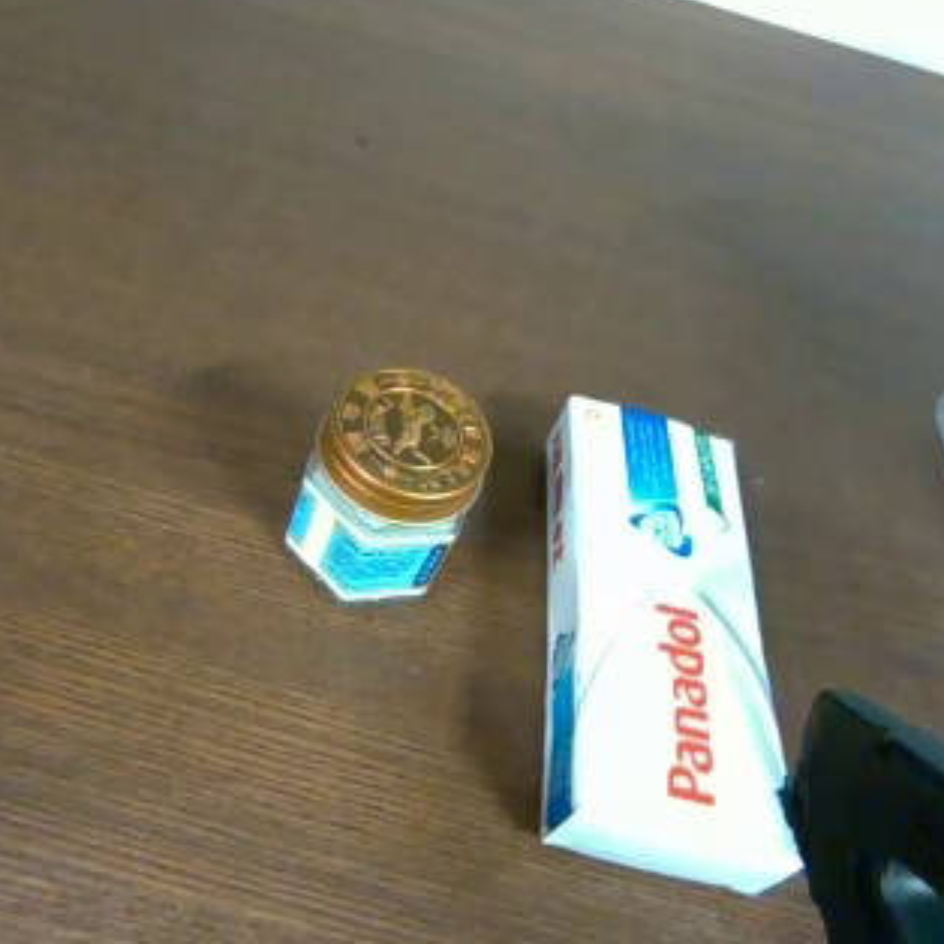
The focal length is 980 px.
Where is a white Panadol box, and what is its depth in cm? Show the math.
Position in the image: (662, 723)
Edge pixels: (551, 644), (759, 644)
Apparent span = 759 − 551 = 208 px
True span ≈ 5.0 cm
Depth = focal length × true span ÷ apparent span = 980 × 5.0 ÷ 208 = 23.6 cm
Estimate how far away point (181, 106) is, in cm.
38.3
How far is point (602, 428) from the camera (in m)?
0.28
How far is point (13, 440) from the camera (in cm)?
26.4
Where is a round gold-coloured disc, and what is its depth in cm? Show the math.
Position in the image: (407, 434)
Edge pixels: (334, 409), (479, 481)
Apparent span = √((479 − 334)² + (481 − 409)²) = 162 px
True span ≈ 3.7 cm
Depth = focal length × true span ÷ apparent span = 980 × 3.7 ÷ 162 = 22.4 cm
